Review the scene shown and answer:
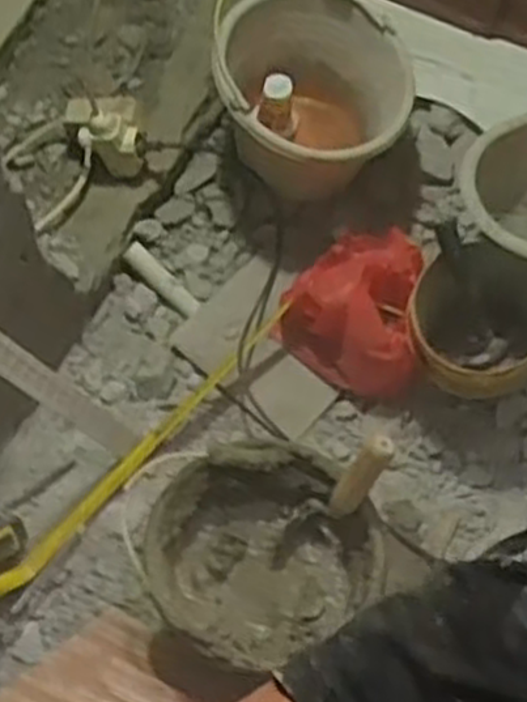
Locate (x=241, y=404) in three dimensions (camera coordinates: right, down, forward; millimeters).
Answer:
(-29, 74, 1348)

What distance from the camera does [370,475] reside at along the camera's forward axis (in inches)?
42.23

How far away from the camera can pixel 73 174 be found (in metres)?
1.407

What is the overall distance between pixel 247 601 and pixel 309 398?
324mm

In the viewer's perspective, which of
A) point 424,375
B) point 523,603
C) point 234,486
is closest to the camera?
point 523,603

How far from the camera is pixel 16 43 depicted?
4.877ft

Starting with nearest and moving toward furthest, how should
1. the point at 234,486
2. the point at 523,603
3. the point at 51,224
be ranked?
the point at 523,603, the point at 234,486, the point at 51,224

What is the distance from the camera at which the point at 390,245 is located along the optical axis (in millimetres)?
1310

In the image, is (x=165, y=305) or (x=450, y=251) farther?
(x=165, y=305)

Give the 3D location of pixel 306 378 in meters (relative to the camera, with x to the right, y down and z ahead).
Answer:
(0.062, 0.039, 1.374)

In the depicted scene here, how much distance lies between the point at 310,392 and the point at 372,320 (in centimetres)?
15.2

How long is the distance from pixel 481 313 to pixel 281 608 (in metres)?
0.481

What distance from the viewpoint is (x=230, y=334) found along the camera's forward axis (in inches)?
55.57

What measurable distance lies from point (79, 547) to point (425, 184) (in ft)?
2.323

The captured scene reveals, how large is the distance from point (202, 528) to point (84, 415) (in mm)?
200

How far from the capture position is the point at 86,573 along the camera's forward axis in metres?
1.309

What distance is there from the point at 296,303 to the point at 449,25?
48.8cm

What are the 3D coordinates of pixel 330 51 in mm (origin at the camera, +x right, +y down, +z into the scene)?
(94, -405, 1377)

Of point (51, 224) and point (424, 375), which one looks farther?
point (51, 224)

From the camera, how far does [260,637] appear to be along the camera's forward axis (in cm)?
113.7

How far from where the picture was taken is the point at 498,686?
1.170ft

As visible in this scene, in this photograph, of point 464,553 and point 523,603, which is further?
point 464,553

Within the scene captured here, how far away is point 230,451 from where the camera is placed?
1141 millimetres
